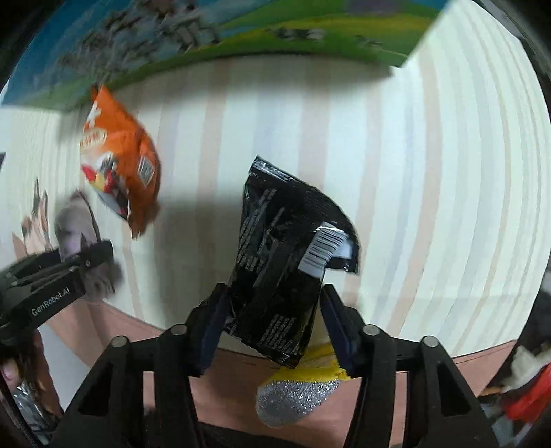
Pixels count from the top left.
Question: depth of the black crinkled snack packet located at [282, 247]
Measure in millimetres. Digits only.
Answer: 98

Question: Depth-wise, which is further back, the spot at [215, 234] or the spot at [295, 93]?
Answer: spot at [215, 234]

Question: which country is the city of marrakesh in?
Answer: marrakesh is in morocco.

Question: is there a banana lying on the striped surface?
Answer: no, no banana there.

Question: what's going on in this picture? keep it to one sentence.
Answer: a gripper with dark jaws is reaching over a pale striped surface with a few shiny crinkled packets scattered on it.

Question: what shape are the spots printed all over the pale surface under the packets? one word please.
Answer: stripes

Question: Going by depth from the camera, is the spot at [262, 376] the nearer one relative to the spot at [301, 262]? (yes/no)
Answer: no

Question: Need depth of the spot at [361, 263] from the camera. Measure in millimetres. Digits only.
Answer: 112

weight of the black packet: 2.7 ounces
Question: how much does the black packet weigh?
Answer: the black packet weighs 2.7 ounces.

